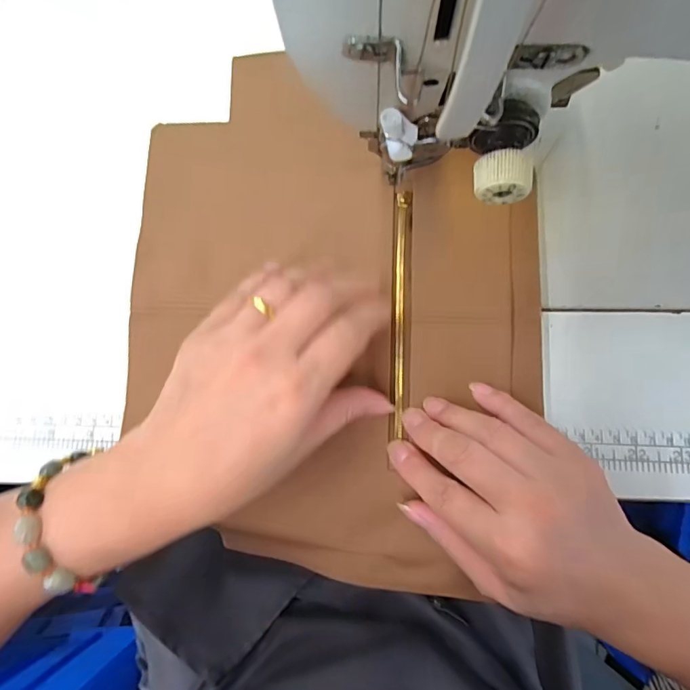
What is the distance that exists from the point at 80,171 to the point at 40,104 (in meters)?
0.058

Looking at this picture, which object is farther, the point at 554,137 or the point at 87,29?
the point at 87,29

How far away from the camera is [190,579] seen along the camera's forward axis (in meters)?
0.367

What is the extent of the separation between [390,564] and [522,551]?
0.103m

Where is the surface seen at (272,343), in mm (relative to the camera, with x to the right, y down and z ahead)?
(-34, -1, 207)

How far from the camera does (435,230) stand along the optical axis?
28.4 centimetres

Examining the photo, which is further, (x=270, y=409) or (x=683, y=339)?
(x=683, y=339)

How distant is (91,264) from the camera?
452mm

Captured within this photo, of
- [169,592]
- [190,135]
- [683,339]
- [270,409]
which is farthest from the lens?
[169,592]

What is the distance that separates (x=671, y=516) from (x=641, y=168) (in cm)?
57.7

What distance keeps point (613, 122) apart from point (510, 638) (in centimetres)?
41.1

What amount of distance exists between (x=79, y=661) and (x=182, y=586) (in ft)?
0.917

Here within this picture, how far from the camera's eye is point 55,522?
8.20 inches

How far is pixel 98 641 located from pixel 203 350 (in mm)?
555

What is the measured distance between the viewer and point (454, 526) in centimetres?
22.7

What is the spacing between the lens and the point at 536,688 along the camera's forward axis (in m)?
0.383

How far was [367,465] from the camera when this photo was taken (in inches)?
10.79

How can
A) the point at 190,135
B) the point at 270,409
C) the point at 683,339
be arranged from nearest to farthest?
the point at 270,409 < the point at 683,339 < the point at 190,135

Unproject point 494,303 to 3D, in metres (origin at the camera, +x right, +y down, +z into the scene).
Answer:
(0.091, -0.025, 0.275)

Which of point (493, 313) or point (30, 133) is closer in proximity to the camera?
point (493, 313)

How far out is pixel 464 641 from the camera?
36.4 centimetres

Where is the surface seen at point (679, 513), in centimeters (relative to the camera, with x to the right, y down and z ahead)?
(47.4, 23.9, 63.7)

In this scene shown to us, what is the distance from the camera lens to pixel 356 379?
0.275m
